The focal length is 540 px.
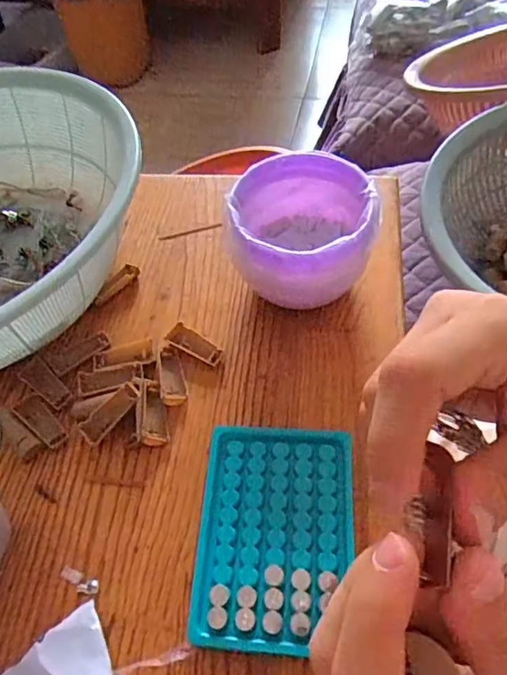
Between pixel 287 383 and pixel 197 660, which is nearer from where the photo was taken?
pixel 197 660

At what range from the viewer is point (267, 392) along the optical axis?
16.13 inches

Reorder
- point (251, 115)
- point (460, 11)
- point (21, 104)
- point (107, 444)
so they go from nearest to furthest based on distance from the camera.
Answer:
1. point (107, 444)
2. point (21, 104)
3. point (460, 11)
4. point (251, 115)

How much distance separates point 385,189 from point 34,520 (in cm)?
40.8

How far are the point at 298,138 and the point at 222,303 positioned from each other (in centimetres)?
124.6

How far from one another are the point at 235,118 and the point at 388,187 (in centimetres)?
109.7

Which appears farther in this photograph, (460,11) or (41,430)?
(460,11)

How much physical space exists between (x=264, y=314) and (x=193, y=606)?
0.722 feet

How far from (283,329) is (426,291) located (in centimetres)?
21.5

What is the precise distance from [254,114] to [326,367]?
125.0cm

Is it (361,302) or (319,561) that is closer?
(319,561)

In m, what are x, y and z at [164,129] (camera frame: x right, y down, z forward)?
(-0.252, -0.590, 1.506)

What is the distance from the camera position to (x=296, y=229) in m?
0.472

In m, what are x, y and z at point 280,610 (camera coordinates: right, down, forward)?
(0.015, 0.156, 0.318)

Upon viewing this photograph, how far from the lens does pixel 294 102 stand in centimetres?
150.8

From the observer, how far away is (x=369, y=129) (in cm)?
76.6

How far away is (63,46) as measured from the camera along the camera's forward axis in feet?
5.772

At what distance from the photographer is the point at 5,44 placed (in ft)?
5.796

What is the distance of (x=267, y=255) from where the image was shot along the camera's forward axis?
0.381 meters

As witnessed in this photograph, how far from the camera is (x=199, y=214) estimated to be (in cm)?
52.1

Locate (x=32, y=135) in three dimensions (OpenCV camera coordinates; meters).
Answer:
(-0.219, -0.200, 0.521)

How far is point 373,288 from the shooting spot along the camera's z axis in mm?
453

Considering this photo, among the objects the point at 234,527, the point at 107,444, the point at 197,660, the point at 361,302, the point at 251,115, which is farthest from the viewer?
the point at 251,115
